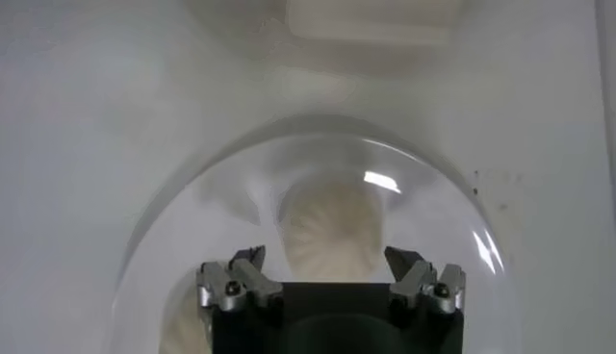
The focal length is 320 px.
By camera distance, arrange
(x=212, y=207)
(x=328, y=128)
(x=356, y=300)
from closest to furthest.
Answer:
(x=356, y=300), (x=212, y=207), (x=328, y=128)

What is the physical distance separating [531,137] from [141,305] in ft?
1.204

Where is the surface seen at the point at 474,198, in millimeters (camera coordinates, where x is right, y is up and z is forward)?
(148, -16, 289)

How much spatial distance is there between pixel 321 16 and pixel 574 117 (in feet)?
0.870

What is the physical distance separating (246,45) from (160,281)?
203 mm

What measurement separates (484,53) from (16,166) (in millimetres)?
413

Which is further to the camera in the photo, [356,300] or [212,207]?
[212,207]

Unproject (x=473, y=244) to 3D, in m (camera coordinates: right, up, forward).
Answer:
(0.140, -0.055, 0.275)

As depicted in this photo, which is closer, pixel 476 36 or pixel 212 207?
pixel 212 207

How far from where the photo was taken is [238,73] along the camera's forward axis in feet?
0.893

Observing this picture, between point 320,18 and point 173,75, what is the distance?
0.453 ft

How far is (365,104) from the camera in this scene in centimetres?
28.5

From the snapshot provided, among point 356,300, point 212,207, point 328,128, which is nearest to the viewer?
point 356,300

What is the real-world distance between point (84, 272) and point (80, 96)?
0.139m

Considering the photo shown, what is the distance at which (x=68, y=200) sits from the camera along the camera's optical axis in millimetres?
246

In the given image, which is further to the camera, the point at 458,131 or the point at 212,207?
the point at 458,131

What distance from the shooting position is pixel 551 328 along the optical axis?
0.951ft

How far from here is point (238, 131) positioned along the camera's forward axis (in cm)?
26.8

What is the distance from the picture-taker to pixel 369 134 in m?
0.283

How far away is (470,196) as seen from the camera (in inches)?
11.41

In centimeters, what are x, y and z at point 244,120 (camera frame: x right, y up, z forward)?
(-5.6, 5.1, 27.0)

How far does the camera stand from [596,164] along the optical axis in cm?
31.1

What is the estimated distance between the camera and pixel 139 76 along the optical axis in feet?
0.856
